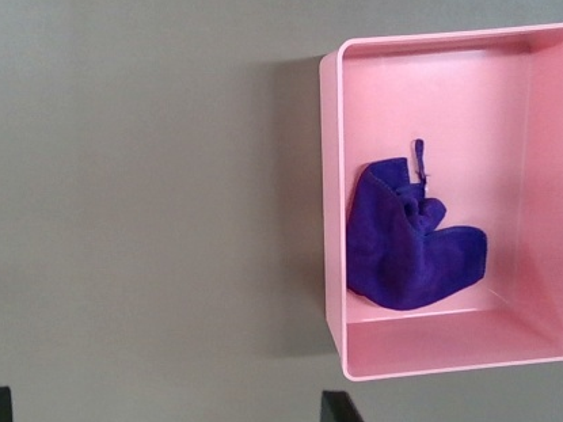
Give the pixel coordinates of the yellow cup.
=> I'd need a view that shows the yellow cup, and this one doesn't.
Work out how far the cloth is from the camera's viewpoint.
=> 552 mm
